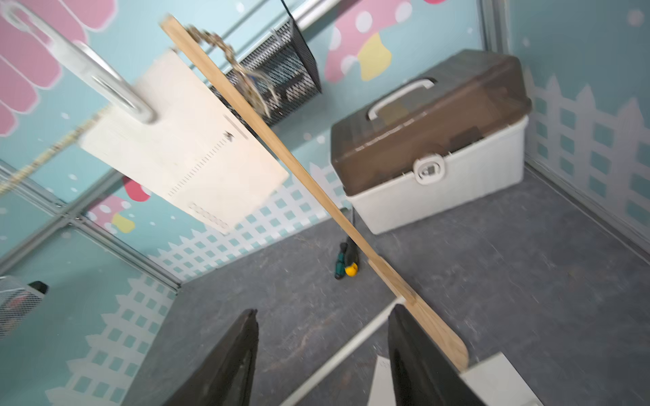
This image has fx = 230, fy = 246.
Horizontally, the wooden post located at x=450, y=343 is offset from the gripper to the right.
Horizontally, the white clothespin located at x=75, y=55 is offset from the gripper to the left.
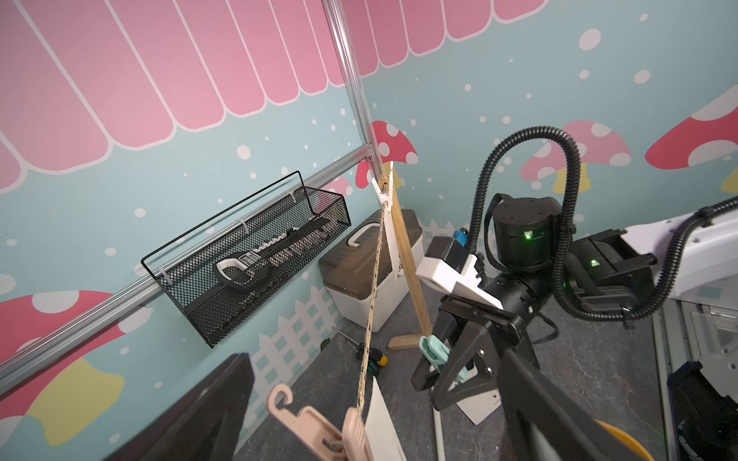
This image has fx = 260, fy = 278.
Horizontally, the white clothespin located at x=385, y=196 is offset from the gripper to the right.
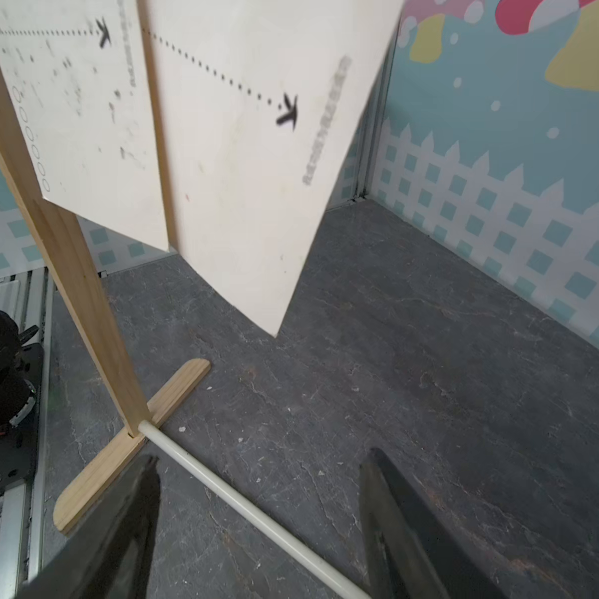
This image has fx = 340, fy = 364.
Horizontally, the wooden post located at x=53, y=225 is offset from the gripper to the left.
